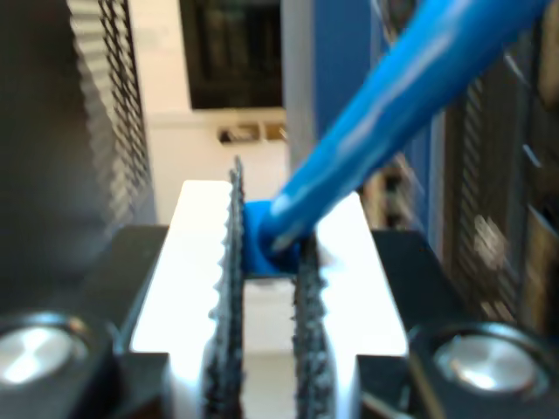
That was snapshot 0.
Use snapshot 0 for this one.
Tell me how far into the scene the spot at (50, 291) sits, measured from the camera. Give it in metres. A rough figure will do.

Approximately 0.34 m

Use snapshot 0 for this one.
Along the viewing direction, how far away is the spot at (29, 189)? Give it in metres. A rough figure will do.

Approximately 0.31 m

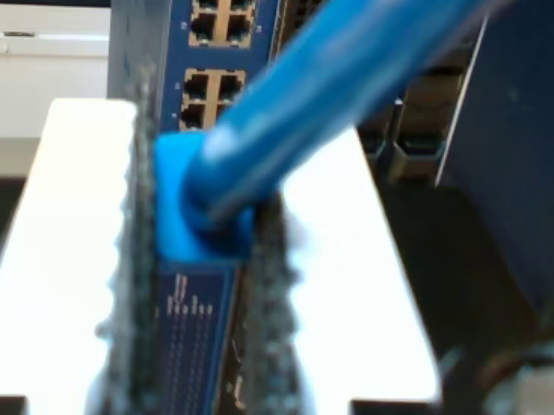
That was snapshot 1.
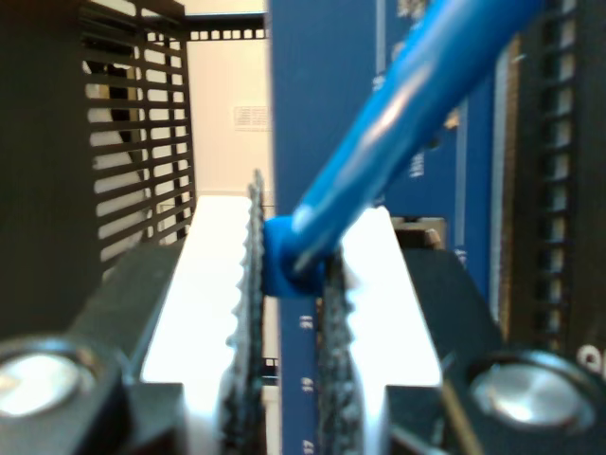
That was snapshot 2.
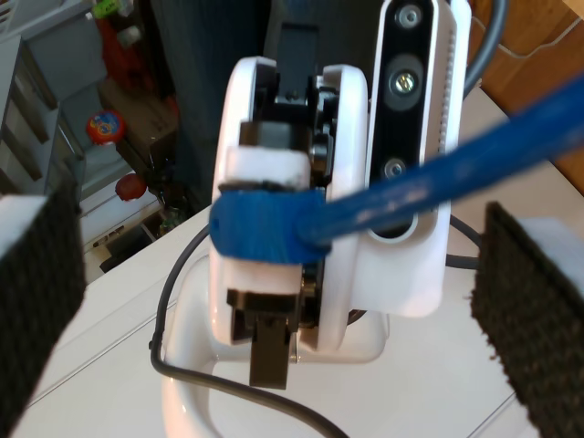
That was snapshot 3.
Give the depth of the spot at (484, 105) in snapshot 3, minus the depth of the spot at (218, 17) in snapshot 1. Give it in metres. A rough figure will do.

1.53 m

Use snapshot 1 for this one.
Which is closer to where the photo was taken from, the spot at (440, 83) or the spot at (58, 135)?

The spot at (58, 135)

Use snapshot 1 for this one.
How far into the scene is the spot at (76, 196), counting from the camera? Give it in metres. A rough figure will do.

Approximately 0.09 m

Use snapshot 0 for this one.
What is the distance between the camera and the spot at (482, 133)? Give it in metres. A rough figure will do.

Approximately 0.18 m

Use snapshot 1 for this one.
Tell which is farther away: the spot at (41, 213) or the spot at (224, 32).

The spot at (224, 32)

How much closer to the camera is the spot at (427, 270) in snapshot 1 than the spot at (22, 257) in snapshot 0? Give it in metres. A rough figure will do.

0.22 m

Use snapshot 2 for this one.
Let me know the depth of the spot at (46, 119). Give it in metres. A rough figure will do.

Approximately 0.30 m

